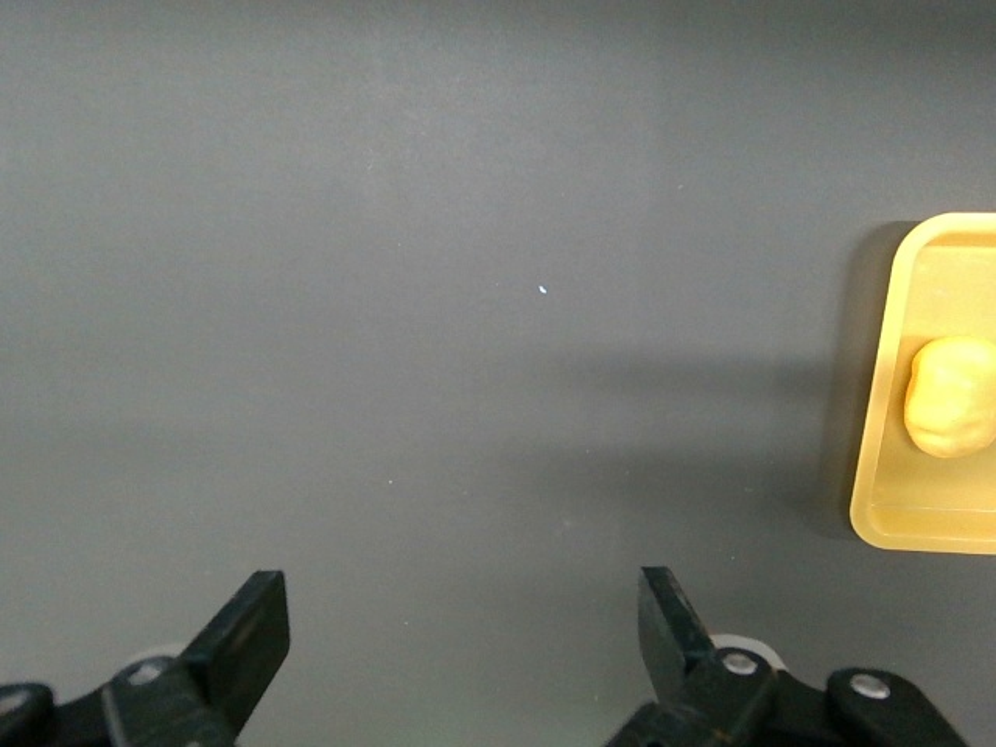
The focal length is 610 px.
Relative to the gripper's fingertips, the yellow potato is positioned 0.333m right, 0.015m up and 0.270m forward.
